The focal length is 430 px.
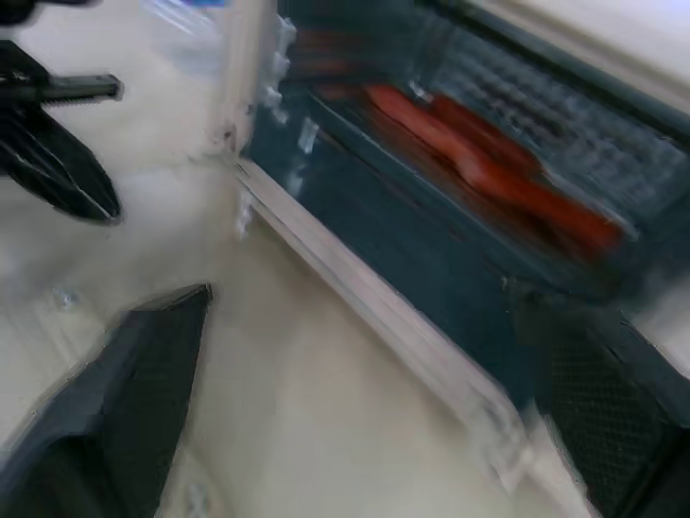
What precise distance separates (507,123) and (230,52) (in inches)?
7.85

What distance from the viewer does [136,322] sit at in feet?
0.239

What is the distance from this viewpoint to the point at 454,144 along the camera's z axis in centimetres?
31.2

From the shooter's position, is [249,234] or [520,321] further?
[249,234]

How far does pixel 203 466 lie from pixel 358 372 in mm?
96

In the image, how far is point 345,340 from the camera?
0.262 meters

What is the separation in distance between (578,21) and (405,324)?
158 millimetres

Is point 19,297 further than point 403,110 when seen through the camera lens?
No

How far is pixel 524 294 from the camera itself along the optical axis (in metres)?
0.094

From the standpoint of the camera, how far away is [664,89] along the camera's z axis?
142mm

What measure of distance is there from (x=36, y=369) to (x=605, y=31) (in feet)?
0.910

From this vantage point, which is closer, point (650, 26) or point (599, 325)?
point (599, 325)

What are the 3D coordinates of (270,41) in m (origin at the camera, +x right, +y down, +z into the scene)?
(-0.044, -0.137, 0.266)

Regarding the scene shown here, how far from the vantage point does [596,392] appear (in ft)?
0.225

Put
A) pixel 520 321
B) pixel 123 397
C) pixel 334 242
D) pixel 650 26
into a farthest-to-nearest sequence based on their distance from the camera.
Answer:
pixel 334 242
pixel 650 26
pixel 520 321
pixel 123 397

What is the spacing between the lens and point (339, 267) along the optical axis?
0.261 metres

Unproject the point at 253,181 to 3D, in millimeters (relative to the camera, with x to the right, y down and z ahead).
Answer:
(-58, -52, 290)

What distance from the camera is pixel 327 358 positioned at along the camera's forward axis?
25.0 centimetres

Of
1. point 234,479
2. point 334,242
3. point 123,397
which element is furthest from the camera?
point 334,242

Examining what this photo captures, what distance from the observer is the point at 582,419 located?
0.073 metres

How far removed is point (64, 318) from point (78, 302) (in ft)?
0.038

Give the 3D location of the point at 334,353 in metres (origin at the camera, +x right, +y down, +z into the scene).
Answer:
(-0.003, 0.057, 0.254)
